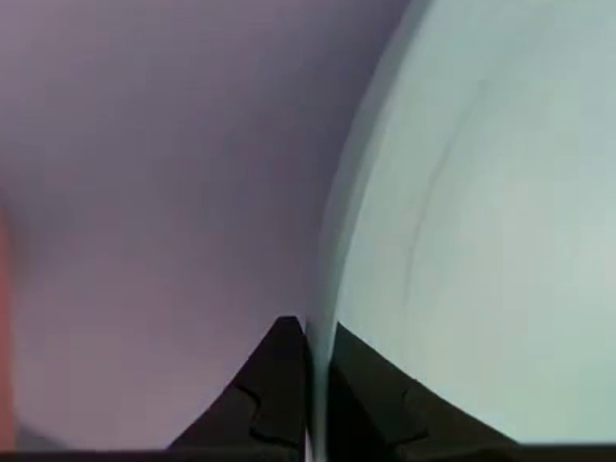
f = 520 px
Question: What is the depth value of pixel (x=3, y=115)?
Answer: Roughly 13.7 cm.

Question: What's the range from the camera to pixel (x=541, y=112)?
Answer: Roughly 13.3 cm.

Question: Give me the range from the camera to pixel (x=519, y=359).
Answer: Roughly 14.6 cm.

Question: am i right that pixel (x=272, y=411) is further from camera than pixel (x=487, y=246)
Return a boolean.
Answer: False

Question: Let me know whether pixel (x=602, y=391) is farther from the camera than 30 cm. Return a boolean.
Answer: False

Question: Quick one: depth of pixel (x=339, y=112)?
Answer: Roughly 17.0 cm.

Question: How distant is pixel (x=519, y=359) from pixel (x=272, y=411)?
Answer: Roughly 10.2 cm.

